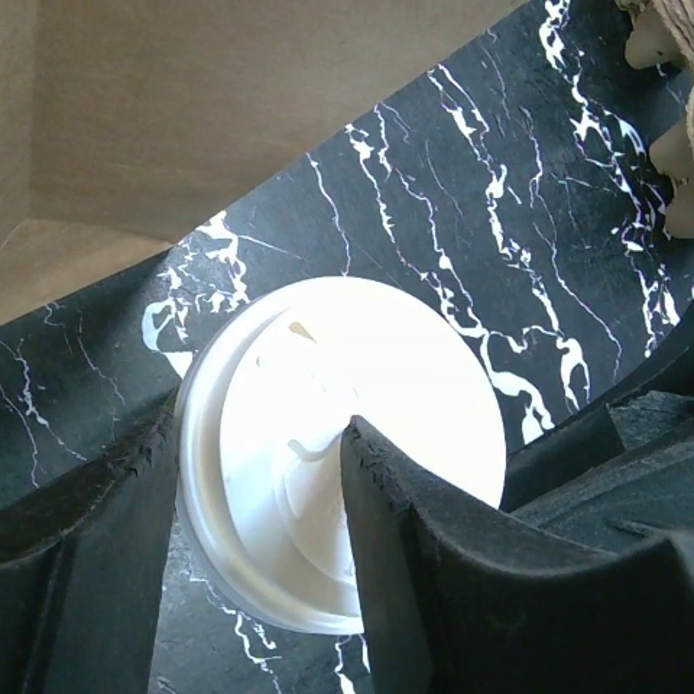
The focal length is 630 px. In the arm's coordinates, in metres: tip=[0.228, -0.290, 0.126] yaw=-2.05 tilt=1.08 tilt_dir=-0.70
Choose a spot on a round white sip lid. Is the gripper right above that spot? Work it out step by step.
Round white sip lid: pixel (336, 350)
Spot straight below the gripper: (257, 427)
Offset right in the picture: about 0.018 m
Offset up in the picture: about 0.018 m
Picture right, in the arm's axes = (cos(yaw), sin(yaw)) = (cos(-2.05), sin(-2.05)) = (-0.461, -0.887)
Picture up, in the arm's axes = (-sin(yaw), cos(yaw)) = (0.887, -0.461)
Move = offset right * picture right + offset up * picture up = 0.018 * (-0.461, -0.887) + 0.018 * (0.887, -0.461) = (0.008, -0.024) m
Goal = tip + move = (0.228, -0.290) + (0.008, -0.024) = (0.236, -0.314) m
Distance to move = sqrt(0.008^2 + (-0.024)^2) = 0.025 m
Lined up (within 0.02 m)? 0.025 >= 0.02, so no
